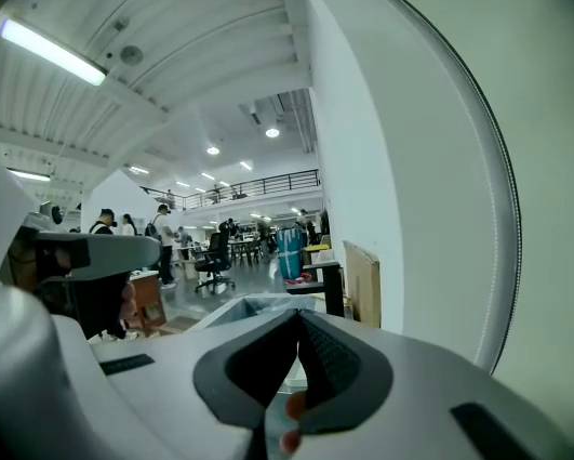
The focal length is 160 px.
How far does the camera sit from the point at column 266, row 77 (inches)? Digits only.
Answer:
55.9
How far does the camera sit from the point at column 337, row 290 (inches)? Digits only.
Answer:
16.6
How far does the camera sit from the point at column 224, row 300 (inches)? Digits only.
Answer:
91.9
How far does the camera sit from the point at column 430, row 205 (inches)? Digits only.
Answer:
6.2
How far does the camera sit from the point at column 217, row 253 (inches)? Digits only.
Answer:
105.2
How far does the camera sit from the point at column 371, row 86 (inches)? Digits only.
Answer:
6.7
